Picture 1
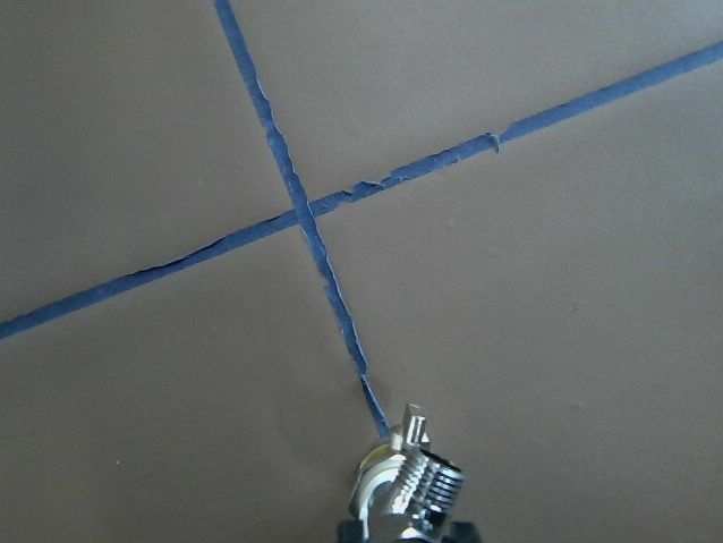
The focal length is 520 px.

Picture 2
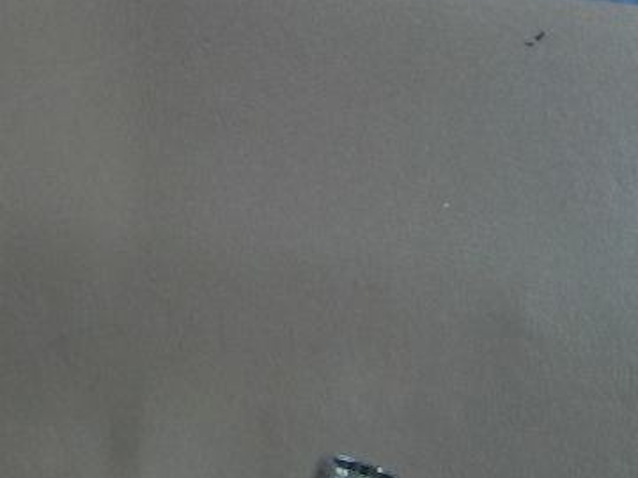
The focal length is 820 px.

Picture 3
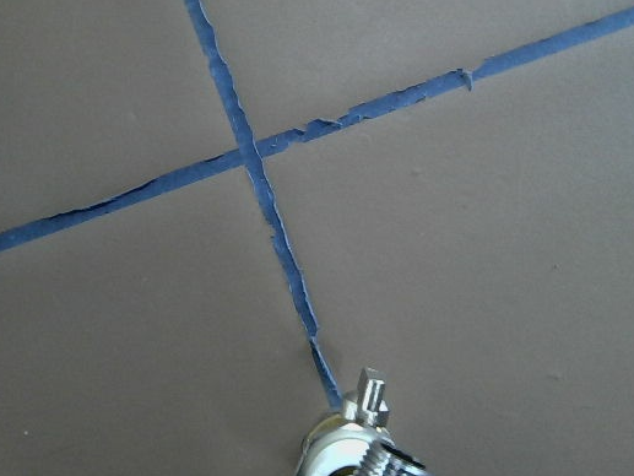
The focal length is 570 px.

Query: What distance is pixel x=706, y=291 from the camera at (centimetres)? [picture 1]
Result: 30.8cm
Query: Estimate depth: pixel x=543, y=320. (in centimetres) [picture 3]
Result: 29.1cm
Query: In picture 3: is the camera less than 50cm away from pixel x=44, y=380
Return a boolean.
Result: true
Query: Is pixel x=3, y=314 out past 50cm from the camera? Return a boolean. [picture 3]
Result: false
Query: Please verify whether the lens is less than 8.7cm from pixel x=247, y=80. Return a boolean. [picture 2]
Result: false
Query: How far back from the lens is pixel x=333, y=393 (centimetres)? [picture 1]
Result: 31.0cm
